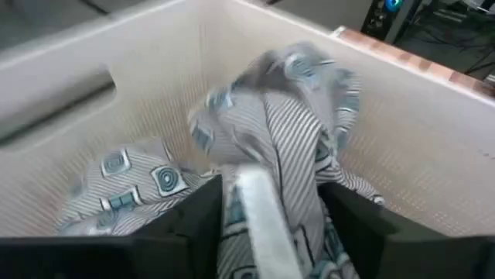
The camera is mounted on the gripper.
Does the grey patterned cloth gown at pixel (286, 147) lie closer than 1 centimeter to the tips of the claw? No.
